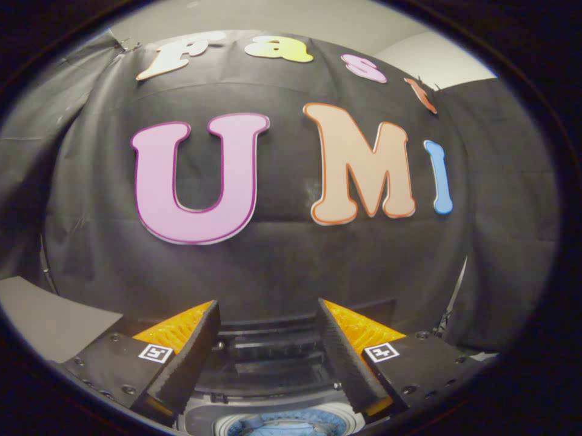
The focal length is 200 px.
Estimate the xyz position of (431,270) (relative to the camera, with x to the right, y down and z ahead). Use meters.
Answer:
(0.466, 0.187, 0.509)

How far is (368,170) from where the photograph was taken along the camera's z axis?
440 millimetres

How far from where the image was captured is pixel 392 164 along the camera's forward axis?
46.3 cm

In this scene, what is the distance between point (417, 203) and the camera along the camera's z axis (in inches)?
19.15

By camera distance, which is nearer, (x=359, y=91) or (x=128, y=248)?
(x=128, y=248)

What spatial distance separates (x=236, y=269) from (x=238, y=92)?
46.4cm

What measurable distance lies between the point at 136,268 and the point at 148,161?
0.27 metres

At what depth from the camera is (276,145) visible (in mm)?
390

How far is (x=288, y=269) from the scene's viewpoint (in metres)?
0.40

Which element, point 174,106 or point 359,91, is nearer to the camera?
point 174,106

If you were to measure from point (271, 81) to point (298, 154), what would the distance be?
0.842ft

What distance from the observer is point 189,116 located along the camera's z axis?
346mm

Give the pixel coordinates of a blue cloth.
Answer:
(284, 427)

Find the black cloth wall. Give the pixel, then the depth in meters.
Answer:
(275,266), 0.390 meters

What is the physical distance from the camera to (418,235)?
0.49 m

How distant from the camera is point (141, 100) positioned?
30.7 cm

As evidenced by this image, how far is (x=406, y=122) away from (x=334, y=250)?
1.769ft

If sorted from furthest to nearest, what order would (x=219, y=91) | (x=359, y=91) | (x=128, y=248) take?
(x=359, y=91) → (x=219, y=91) → (x=128, y=248)

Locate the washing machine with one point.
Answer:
(269, 363)

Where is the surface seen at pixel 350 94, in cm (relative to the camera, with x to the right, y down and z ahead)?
(18.3, -41.1, 44.6)
